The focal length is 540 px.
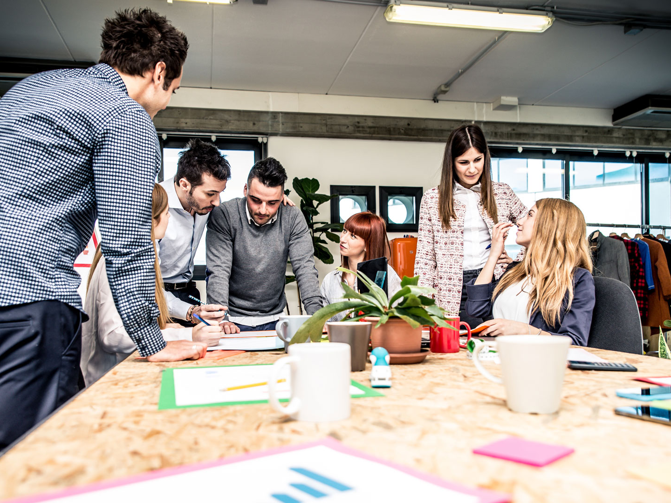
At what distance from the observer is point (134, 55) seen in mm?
1409

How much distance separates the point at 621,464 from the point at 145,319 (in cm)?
97

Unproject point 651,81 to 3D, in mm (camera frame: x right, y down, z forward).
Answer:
(3060, -1645, 5225)

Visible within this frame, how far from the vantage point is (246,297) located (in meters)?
2.73

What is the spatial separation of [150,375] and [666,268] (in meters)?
5.18

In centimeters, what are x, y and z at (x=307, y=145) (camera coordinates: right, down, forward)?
(-29, -109, 547)

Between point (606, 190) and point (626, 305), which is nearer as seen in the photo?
point (626, 305)

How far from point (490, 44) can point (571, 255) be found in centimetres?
309

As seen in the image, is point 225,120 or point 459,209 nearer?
point 459,209

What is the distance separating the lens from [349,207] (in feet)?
18.0

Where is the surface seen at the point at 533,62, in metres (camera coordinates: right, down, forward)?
(1.74, -1.66, 4.74)

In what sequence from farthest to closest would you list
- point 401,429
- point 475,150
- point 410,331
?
point 475,150 → point 410,331 → point 401,429

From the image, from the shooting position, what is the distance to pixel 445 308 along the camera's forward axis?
8.41ft

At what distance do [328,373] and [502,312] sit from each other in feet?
4.85

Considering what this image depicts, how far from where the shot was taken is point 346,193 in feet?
18.0

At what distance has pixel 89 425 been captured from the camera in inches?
26.5

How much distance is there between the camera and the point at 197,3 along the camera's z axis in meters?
3.60

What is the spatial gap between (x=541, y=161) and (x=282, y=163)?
2.99 metres

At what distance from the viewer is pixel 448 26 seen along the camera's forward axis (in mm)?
3969

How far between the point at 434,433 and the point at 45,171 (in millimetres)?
1014

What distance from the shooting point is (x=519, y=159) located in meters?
6.11

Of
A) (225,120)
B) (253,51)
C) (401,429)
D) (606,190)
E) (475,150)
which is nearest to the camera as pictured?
(401,429)

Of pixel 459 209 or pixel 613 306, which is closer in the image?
pixel 613 306
